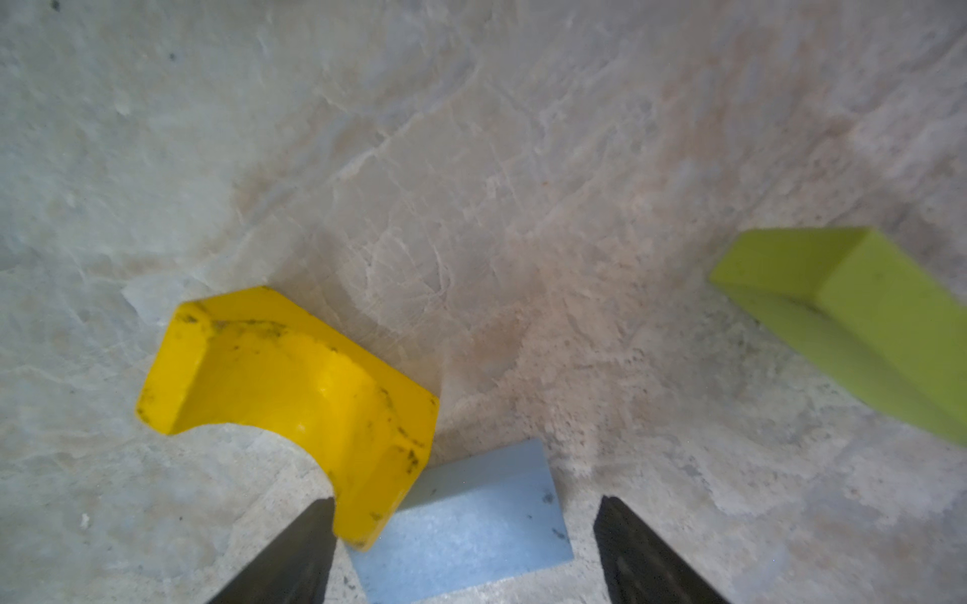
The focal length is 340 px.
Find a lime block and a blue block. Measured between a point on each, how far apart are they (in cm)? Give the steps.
Lime block: pixel (857, 323), depth ≈ 6.3 cm
Blue block: pixel (471, 517), depth ≈ 9.2 cm
Offset in the image plane ≈ 8.7 cm
Depth offset = 9.2 − 6.3 = 2.9 cm
Total distance = √(offset in the image plane² + depth offset²) = √(8.7² + 2.9²) = 9.2 cm
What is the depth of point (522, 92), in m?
0.082
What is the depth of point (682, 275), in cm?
9.0
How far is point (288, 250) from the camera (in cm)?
9.2
